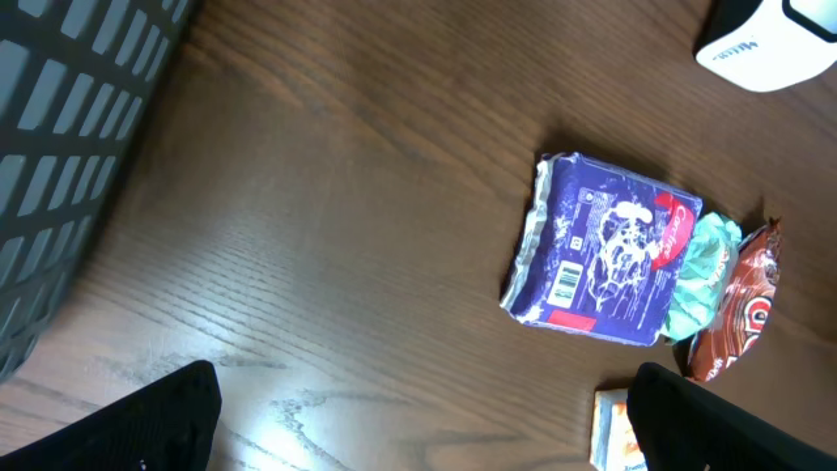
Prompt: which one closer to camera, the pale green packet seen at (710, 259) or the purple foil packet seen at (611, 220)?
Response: purple foil packet

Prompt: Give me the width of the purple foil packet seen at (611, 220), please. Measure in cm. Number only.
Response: 12.3

